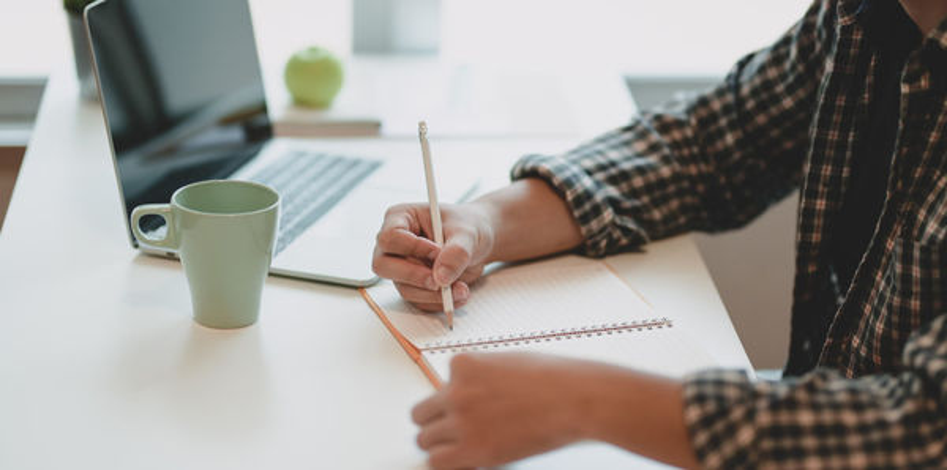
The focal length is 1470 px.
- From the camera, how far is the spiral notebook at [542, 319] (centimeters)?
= 111.0
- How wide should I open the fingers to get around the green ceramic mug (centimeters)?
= 10.2
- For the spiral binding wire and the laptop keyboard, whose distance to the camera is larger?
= laptop keyboard
